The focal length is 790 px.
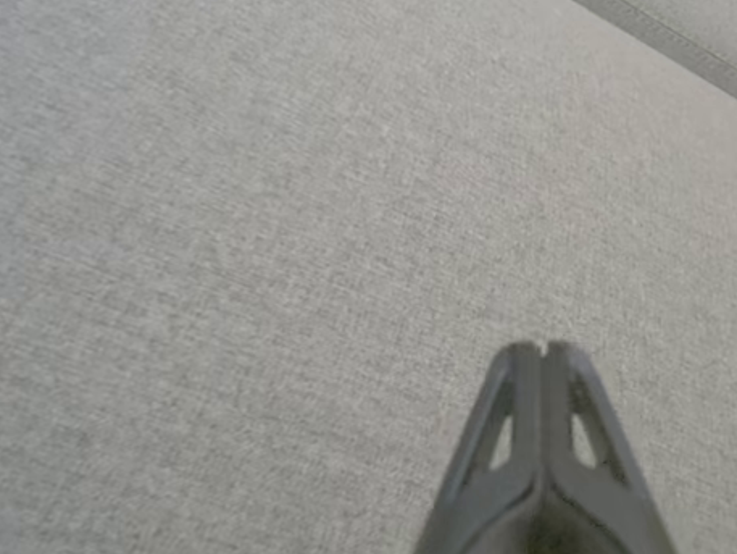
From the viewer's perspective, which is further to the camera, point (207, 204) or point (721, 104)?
point (721, 104)

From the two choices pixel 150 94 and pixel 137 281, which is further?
pixel 150 94

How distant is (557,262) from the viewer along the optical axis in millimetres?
243

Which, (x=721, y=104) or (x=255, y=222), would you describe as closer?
(x=255, y=222)

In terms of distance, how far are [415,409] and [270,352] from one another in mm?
36

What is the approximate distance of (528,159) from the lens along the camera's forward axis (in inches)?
10.71

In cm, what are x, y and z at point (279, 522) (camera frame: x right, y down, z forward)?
(-1.8, 5.0, 16.6)

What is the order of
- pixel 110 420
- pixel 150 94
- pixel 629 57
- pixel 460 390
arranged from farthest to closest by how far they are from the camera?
pixel 629 57 → pixel 150 94 → pixel 460 390 → pixel 110 420

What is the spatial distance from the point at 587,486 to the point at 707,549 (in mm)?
148

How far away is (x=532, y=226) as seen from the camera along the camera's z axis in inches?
9.83

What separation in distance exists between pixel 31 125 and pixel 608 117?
0.21 metres

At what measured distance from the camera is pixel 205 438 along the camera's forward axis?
6.76 inches

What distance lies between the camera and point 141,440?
168 millimetres

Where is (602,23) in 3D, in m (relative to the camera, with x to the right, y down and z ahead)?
(0.122, -0.135, 0.405)

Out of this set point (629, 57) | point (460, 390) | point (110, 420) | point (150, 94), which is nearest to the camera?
point (110, 420)

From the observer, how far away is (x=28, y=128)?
0.20 metres

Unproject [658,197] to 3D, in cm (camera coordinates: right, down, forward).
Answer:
(11.1, -3.1, 29.0)

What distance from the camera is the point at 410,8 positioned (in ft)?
1.02

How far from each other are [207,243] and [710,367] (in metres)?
0.16

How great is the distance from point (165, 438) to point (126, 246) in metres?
0.05

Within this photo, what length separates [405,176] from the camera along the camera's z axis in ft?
0.80

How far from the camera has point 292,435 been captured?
0.18 meters

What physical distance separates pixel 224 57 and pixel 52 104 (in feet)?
0.18
